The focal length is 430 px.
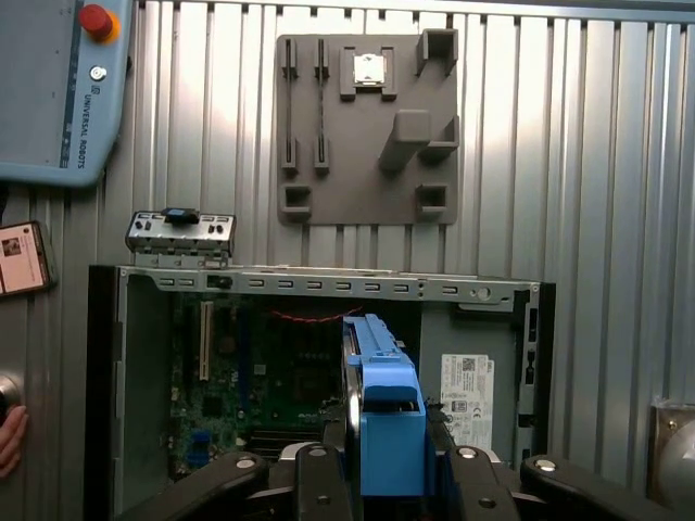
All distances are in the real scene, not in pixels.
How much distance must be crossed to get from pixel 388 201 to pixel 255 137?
0.17 m

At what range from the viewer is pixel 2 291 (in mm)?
483

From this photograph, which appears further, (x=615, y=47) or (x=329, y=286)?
(x=615, y=47)

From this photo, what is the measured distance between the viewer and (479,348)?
1.130ft

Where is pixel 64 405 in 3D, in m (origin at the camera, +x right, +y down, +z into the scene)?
(-0.331, 0.163, 0.497)

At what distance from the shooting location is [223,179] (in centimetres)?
49.7

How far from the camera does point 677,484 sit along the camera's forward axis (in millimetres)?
483

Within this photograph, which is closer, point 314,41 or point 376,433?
point 376,433

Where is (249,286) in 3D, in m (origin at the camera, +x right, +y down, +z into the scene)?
(-0.075, 0.015, 0.327)

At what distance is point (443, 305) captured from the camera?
0.34m

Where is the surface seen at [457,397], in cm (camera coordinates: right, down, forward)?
(8.9, 10.6, 34.5)

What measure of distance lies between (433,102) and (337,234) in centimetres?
18.9

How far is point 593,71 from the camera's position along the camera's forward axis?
0.50m

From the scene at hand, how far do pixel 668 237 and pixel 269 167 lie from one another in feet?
1.57

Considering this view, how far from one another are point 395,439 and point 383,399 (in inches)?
0.48

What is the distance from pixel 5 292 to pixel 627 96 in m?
0.76

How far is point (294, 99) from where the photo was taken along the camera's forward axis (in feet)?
1.61

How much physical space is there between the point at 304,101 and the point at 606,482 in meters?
0.47

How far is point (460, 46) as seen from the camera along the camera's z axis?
49.9cm

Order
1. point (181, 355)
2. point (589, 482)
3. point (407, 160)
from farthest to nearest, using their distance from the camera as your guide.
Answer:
point (181, 355)
point (407, 160)
point (589, 482)

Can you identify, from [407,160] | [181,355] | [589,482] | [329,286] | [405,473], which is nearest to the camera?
[589,482]

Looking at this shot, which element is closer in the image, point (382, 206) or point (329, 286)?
point (329, 286)

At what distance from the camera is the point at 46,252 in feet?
1.59
